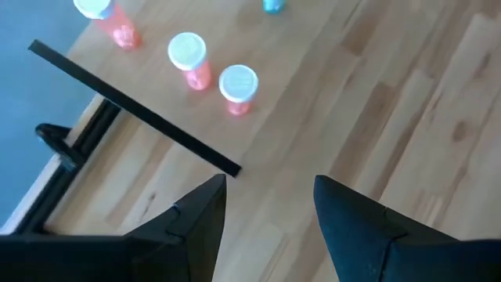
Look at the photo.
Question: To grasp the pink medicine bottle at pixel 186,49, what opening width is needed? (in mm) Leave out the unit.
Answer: 23

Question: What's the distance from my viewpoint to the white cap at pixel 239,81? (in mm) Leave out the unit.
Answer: 180

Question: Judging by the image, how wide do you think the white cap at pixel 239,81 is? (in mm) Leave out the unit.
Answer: 27

